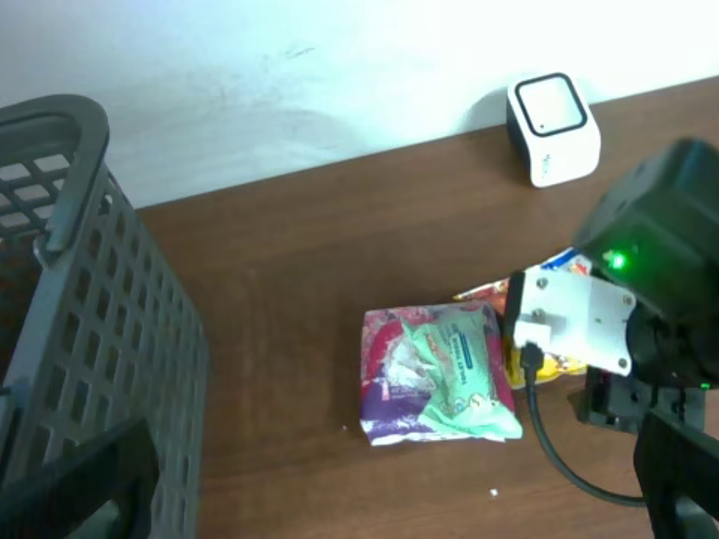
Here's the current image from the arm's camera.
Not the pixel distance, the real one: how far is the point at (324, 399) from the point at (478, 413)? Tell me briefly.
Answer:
The Euclidean distance from the point at (324, 399) to the point at (478, 413) measures 0.184 metres.
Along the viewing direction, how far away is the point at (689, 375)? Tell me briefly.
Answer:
From where the picture was taken, the point at (689, 375) is about 0.241 metres away.
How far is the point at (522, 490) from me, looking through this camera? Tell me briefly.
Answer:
The camera is separated from the point at (522, 490) by 0.409 metres.
